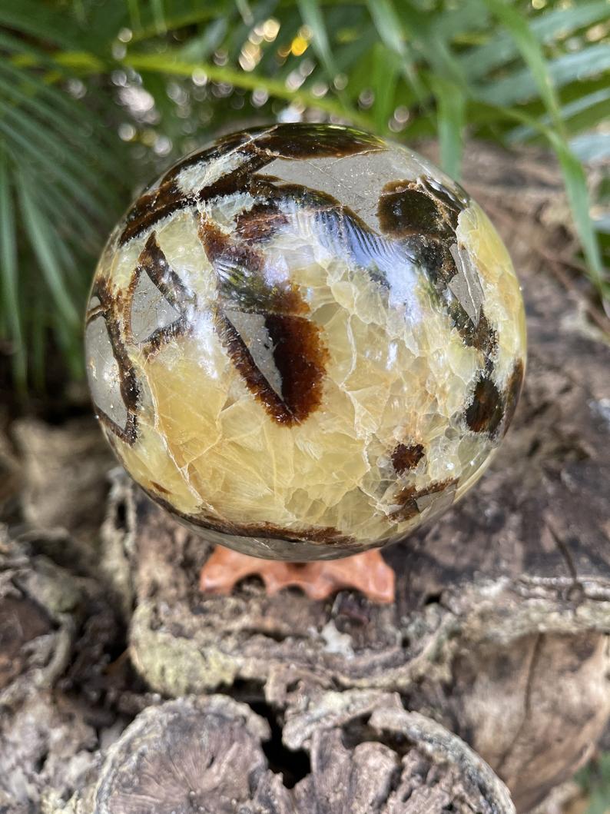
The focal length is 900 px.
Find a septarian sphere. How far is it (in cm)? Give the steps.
Pixel: (303, 343)
Edge pixels: (88, 320), (522, 362)
Size in the image = sqrt((522 - 88)^2 + (362 - 320)^2) = 436 px
True size ≈ 8.9 cm
Depth = focal length * true size / size in the image = 900 * 8.9 / 436 = 18.4 cm
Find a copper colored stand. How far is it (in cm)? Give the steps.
Pixel: (302, 575)
Edge pixels: (201, 571), (394, 578)
Size in the image = sqrt((394 - 201)^2 + (578 - 571)^2) = 193 px
True size ≈ 5.1 cm
Depth = focal length * true size / size in the image = 900 * 5.1 / 193 = 23.8 cm
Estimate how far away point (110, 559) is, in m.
0.254
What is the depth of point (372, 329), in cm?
17.5
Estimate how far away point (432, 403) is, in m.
0.183
